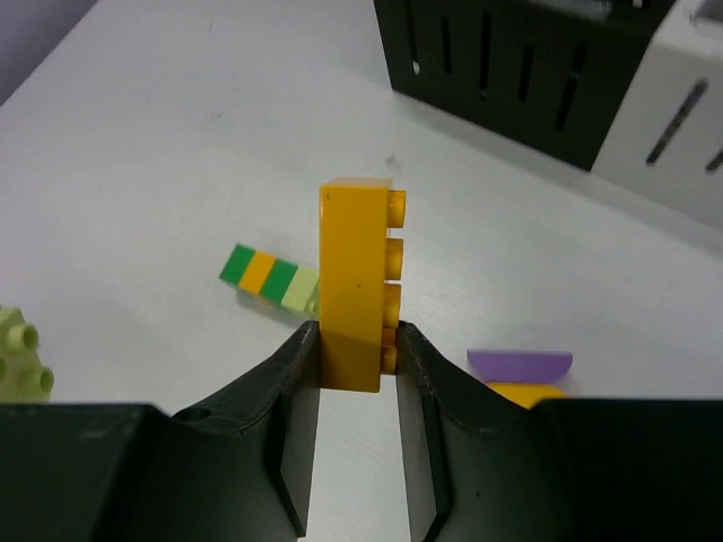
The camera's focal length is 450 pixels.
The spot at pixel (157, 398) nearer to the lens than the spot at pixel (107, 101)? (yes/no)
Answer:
yes
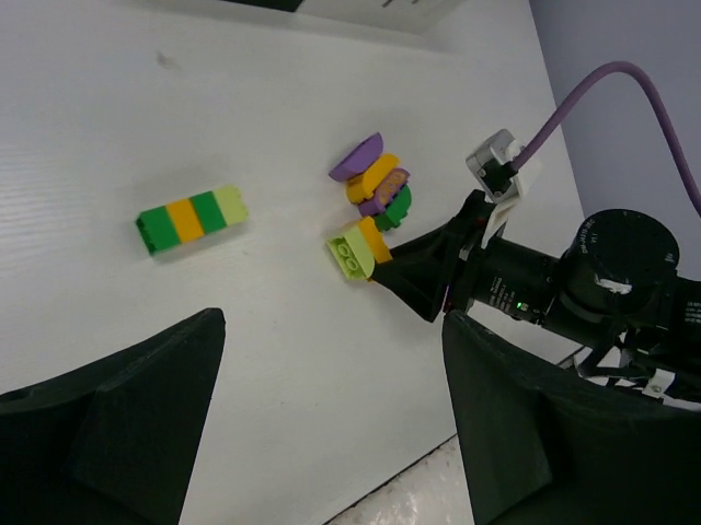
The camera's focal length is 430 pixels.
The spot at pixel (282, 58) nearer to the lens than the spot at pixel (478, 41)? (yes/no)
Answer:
yes
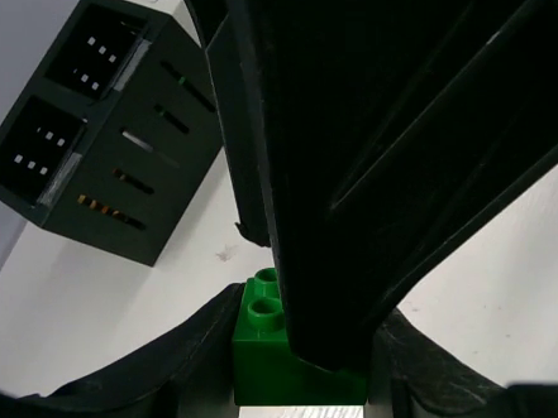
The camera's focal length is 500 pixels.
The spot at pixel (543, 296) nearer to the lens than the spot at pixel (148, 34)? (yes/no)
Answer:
yes
